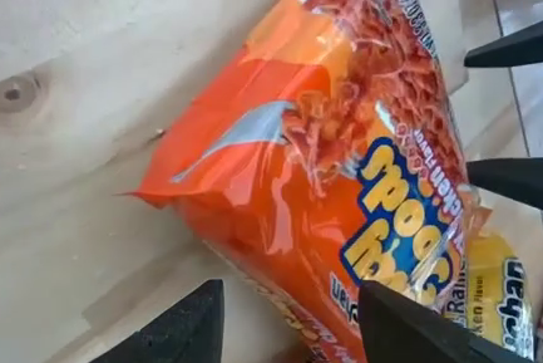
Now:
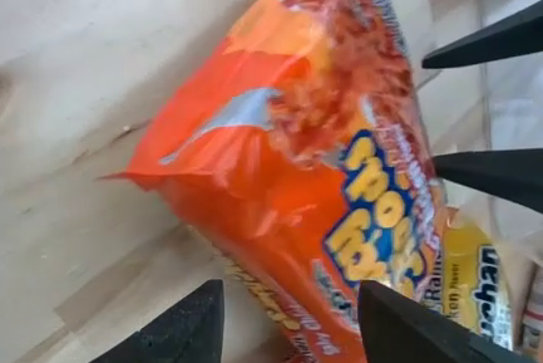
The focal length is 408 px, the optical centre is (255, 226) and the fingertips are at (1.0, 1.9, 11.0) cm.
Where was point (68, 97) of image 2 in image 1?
[104, 98]
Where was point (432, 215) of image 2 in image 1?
[461, 221]
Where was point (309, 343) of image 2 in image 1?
[327, 353]
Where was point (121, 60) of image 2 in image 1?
[156, 62]
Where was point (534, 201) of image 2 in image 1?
out of view
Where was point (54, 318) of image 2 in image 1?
[81, 321]
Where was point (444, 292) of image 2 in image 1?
[468, 304]
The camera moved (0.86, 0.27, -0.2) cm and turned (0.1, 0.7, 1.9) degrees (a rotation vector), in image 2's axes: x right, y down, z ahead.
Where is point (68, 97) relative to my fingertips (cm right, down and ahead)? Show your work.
Match in image 1: (104, 98)
Lens distortion: small
Corrected for the turn = (104, 98) rotated by (-0.1, -0.7, -1.9) degrees = (94, 103)
Disparity in x = 94 − 68 = 26 px
Pixels from centre = 94 − 255 = -161 px
Depth = (focal length × move right − pixels from centre × move ahead) ÷ disparity = (408 × 0.86 − (-161) × (-0.2)) ÷ 26 = (350.88 − 32.2) ÷ 26 = 318.68 ÷ 26 = 12.3 cm
Right of the camera = (x − centre x) × depth ÷ focal length = (68 − 255) × 12.3 ÷ 408 = -5.6 cm
Down from the camera = (y − centre y) × depth ÷ focal length = (97 − 226) × 12.3 ÷ 408 = -3.9 cm
From the fingertips = (right, down, depth) − fingertips = (-5.6, -3.9, 12.3) − (1.0, 1.9, 11.0) = (-6.6, -5.8, 1.3) cm
Between the fingers? no
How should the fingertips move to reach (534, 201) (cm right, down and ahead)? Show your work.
Match in image 1: out of view, so can't triangulate
Depth ≈ 16.5 cm
Right of the camera = (x − centre x) × depth ÷ focal length = (534 − 255) × 16.5 ÷ 408 = 11.3 cm
Down from the camera = (y − centre y) × depth ÷ focal length = (201 − 226) × 16.5 ÷ 408 = -1.0 cm
From the fingertips = (right, down, depth) − fingertips = (11.3, -1.0, 16.5) − (1.0, 1.9, 11.0) = (10.3, -2.9, 5.5) cm
Between the fingers? no
